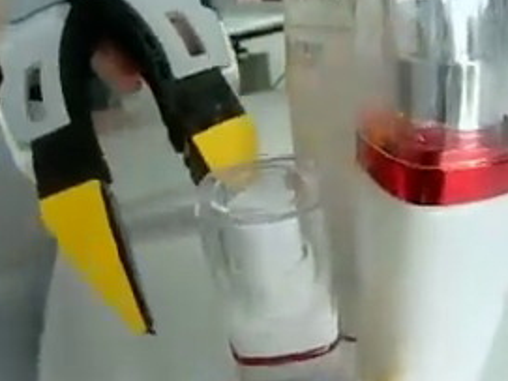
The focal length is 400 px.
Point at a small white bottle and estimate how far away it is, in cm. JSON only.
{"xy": [263, 224], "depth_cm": 7.9}
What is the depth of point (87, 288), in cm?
25.7
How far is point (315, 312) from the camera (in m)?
0.09
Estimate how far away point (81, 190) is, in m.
0.11
